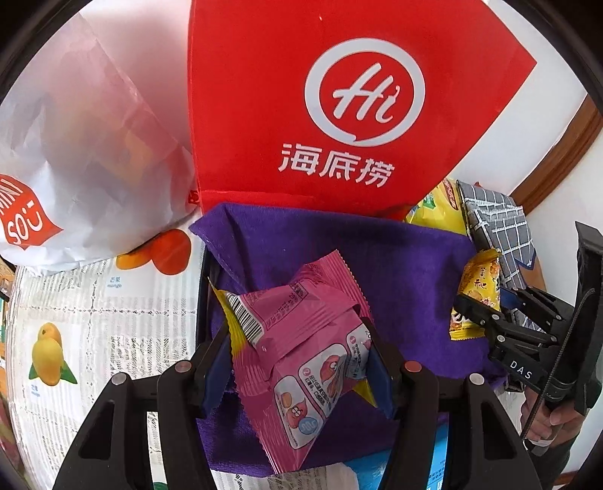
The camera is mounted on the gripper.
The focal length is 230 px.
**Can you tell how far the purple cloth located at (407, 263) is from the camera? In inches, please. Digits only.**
9.6

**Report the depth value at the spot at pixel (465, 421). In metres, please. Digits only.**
0.047

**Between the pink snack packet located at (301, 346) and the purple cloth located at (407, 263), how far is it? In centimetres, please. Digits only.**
20.1

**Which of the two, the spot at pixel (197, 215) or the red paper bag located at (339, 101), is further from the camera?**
spot at pixel (197, 215)

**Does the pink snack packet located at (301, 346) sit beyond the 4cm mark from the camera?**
yes

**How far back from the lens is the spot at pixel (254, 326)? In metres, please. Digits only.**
0.102

